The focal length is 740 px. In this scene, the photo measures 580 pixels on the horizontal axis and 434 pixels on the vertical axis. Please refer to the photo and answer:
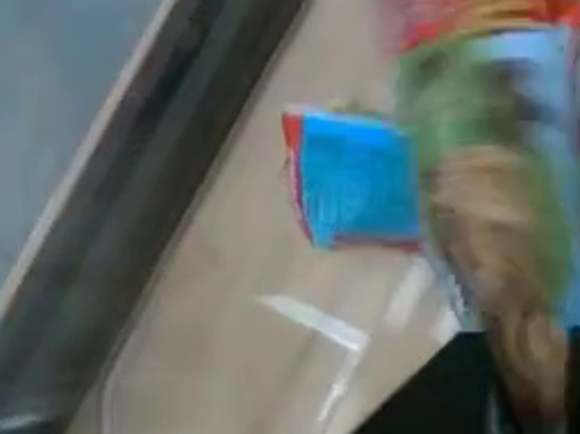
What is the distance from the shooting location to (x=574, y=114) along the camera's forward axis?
8.8 cm

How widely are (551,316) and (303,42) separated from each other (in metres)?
0.114

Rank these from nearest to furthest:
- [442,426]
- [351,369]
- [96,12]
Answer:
[442,426]
[351,369]
[96,12]

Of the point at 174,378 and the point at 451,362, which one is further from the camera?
the point at 174,378

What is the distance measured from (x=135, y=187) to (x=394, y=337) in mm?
70

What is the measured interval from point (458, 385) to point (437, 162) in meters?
0.028

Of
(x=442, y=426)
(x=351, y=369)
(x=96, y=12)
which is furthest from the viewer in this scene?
(x=96, y=12)

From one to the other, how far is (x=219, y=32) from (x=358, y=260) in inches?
2.46

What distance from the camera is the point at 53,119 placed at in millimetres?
203

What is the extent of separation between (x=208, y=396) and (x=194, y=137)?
6.0 centimetres

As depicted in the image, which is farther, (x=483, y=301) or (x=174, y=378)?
(x=174, y=378)

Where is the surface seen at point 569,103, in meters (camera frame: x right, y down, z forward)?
(0.035, -0.014, 0.088)

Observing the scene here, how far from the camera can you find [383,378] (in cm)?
16.6

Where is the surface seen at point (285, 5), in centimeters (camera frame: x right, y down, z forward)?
(0.0, -5.1, 18.2)

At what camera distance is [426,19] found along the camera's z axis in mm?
96

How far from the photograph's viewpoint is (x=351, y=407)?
16.7 cm

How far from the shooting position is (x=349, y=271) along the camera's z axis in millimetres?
171

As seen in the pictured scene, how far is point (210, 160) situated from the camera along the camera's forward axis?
184 millimetres

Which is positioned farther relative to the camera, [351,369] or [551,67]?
[351,369]

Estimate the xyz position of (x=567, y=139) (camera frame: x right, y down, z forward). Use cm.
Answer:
(3.5, -1.0, 8.8)

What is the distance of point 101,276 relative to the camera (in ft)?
0.606

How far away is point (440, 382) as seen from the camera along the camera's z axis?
83mm

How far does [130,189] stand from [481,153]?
11.1 cm
